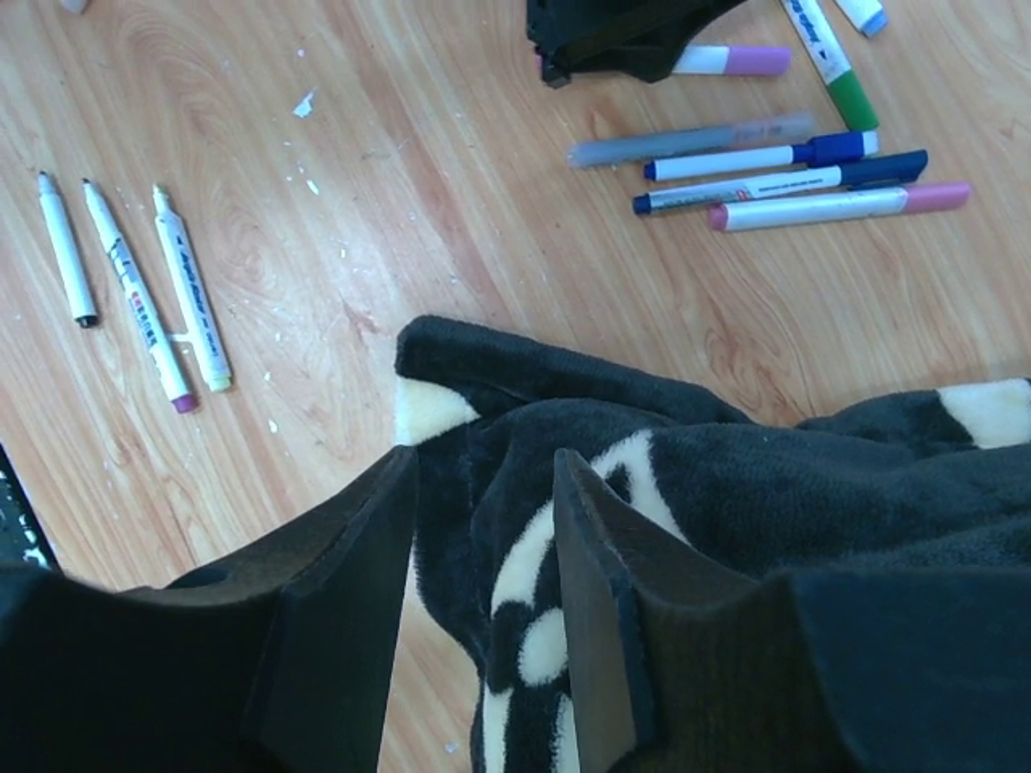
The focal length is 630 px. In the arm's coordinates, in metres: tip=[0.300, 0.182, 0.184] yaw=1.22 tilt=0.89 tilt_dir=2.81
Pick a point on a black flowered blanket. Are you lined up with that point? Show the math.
Black flowered blanket: at (759, 467)
Going straight down, the gripper lands at: (502, 432)
Error right in the picture ≈ 0.090 m
Error up in the picture ≈ -0.008 m
Picture right, in the arm's axes = (cos(yaw), sin(yaw)) = (cos(1.22), sin(1.22)) = (0.344, 0.939)
Picture up, in the arm's axes = (-sin(yaw), cos(yaw)) = (-0.939, 0.344)
Move = error right × picture right + error up × picture up = 0.090 × (0.344, 0.939) + (-0.008) × (-0.939, 0.344) = (0.038, 0.082) m
New position = tip + move = (0.300, 0.182) + (0.038, 0.082) = (0.338, 0.264) m
Distance to move = √(0.038² + 0.082²) = 0.090 m
Lined up (within 0.02 m)? 0.090 ≥ 0.02, so no
